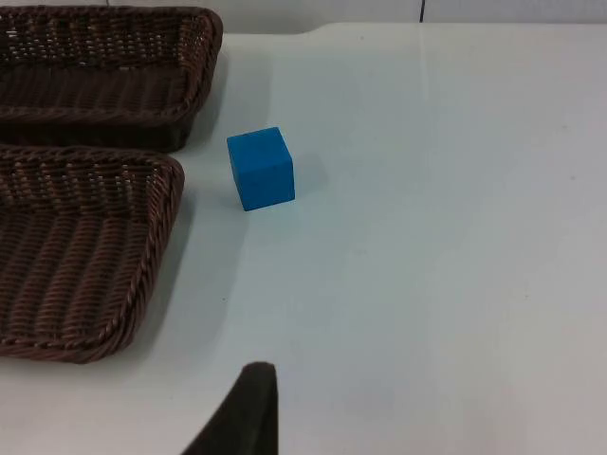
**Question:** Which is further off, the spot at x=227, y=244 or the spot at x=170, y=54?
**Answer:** spot at x=170, y=54

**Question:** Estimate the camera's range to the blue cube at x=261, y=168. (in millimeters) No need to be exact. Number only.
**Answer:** 491

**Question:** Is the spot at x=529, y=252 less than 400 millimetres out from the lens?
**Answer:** No

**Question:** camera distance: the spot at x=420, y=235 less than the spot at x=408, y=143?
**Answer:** Yes

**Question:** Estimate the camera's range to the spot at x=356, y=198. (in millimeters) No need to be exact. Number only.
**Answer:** 530

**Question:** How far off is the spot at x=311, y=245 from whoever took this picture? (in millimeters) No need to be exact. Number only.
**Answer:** 497

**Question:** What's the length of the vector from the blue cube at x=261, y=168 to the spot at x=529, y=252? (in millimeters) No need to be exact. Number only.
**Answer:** 235

